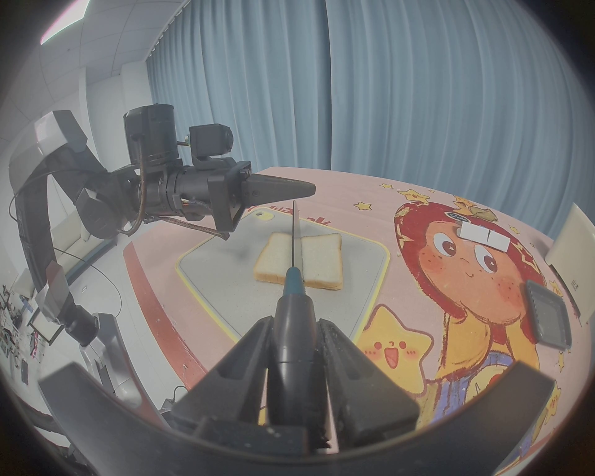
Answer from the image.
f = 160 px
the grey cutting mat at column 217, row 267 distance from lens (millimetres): 198
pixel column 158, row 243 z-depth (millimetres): 259
